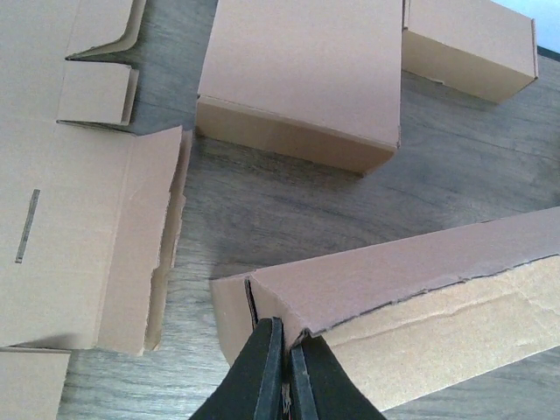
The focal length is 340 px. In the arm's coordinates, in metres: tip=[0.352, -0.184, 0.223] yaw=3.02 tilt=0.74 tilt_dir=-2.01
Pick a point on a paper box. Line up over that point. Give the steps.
Paper box: pixel (31, 374)
Where the gripper would land: (220, 318)
Gap right in the picture ≈ -0.126 m
Gap up in the picture ≈ -0.035 m
Picture right, in the arm's axes = (cos(yaw), sin(yaw)) = (cos(3.02), sin(3.02)) = (-0.993, 0.121)
Picture up, in the arm's axes = (-sin(yaw), cos(yaw)) = (-0.121, -0.993)
Move = gap right × picture right + gap up × picture up = -0.126 × (-0.993, 0.121) + (-0.035) × (-0.121, -0.993) = (0.129, 0.020) m
New position = tip + move = (0.352, -0.184) + (0.129, 0.020) = (0.481, -0.164) m
Length of the move = √(0.129² + 0.020²) = 0.131 m
Already lined up (within 0.02 m)? 0.131 ≥ 0.02, so no
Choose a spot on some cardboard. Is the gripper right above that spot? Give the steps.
Cardboard: pixel (473, 45)
Where the gripper would land: (220, 318)
Gap right in the picture ≈ 0.271 m
Gap up in the picture ≈ 0.293 m
Picture right, in the arm's axes = (cos(yaw), sin(yaw)) = (cos(3.02), sin(3.02)) = (-0.993, 0.121)
Picture up, in the arm's axes = (-sin(yaw), cos(yaw)) = (-0.121, -0.993)
Move = gap right × picture right + gap up × picture up = 0.271 × (-0.993, 0.121) + 0.293 × (-0.121, -0.993) = (-0.305, -0.258) m
New position = tip + move = (0.352, -0.184) + (-0.305, -0.258) = (0.047, -0.442) m
Length of the move = √((-0.305)² + (-0.258)²) = 0.399 m
Lined up (within 0.02 m)? 0.399 ≥ 0.02, so no
